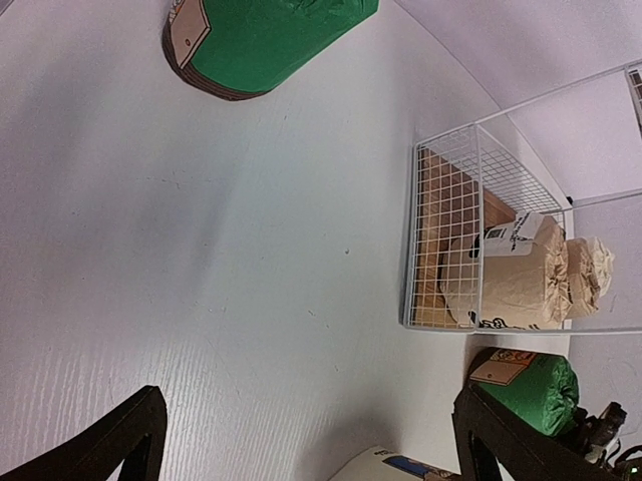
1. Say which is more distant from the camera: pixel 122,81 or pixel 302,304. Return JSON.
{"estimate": "pixel 302,304"}
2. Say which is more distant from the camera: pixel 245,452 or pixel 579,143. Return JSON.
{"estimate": "pixel 579,143"}
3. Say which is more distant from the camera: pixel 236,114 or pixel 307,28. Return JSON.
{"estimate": "pixel 236,114"}
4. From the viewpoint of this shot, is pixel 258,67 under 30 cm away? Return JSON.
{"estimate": true}
